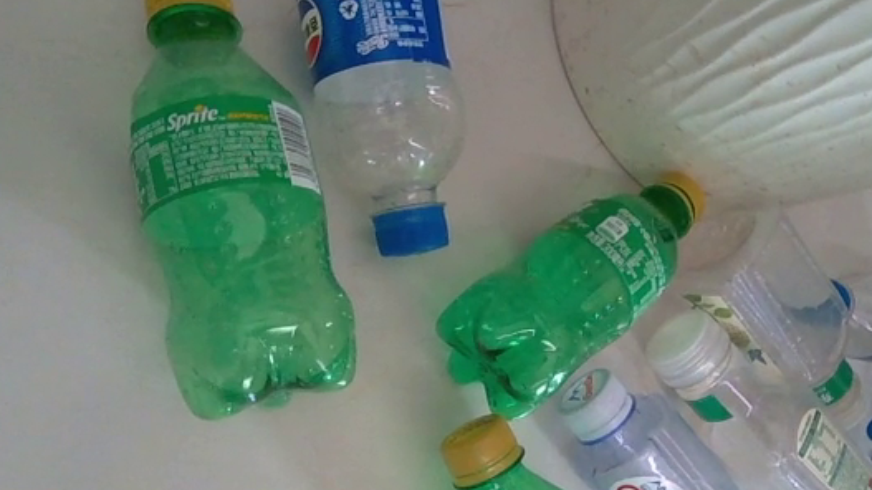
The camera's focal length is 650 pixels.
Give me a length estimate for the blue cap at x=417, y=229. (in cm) 2.9
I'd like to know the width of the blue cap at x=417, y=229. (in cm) 1.9
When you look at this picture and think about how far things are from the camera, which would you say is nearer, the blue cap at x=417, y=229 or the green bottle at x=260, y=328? green bottle
